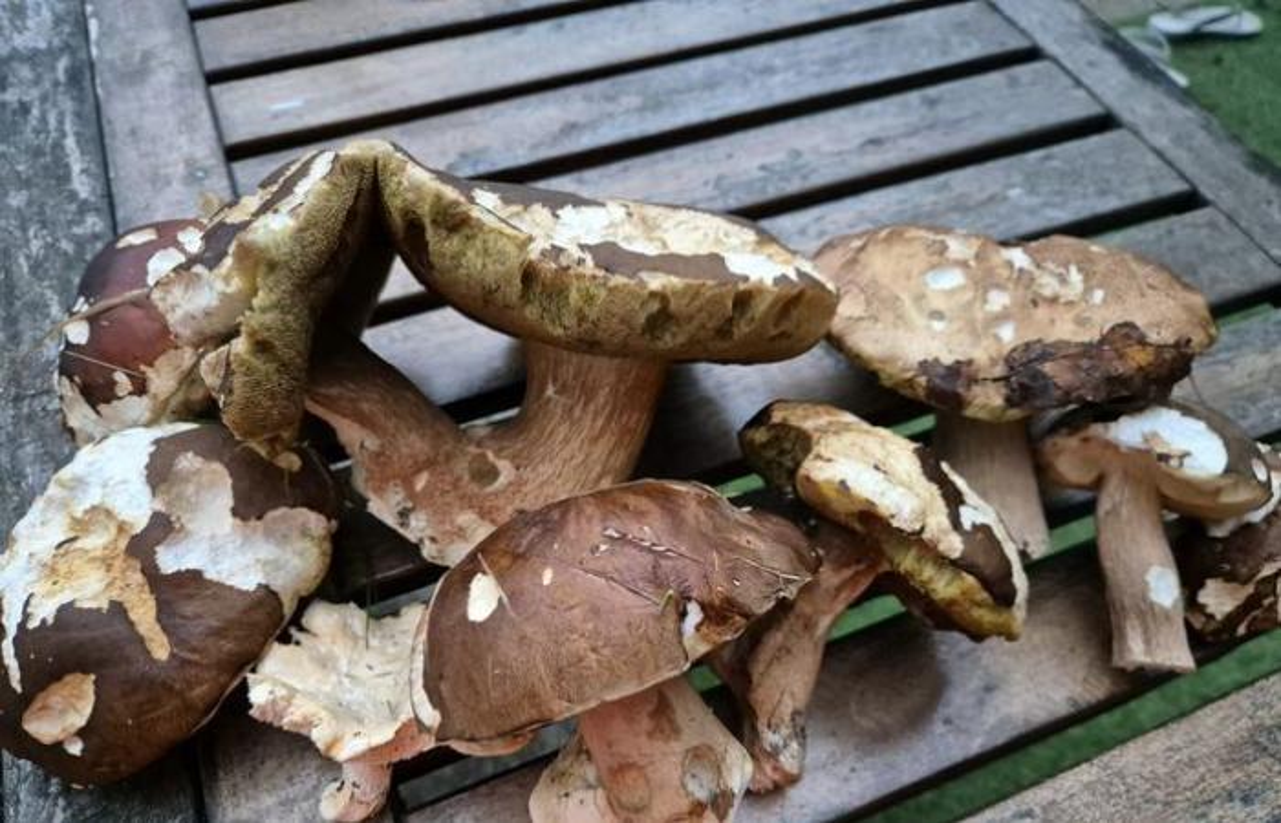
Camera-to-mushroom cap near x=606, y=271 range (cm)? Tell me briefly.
About 52.2 centimetres from the camera.
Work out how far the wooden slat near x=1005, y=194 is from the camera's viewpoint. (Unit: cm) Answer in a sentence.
The camera is 84.0 centimetres from the wooden slat near x=1005, y=194.
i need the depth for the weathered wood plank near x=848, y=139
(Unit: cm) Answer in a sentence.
That's 86.3 centimetres.
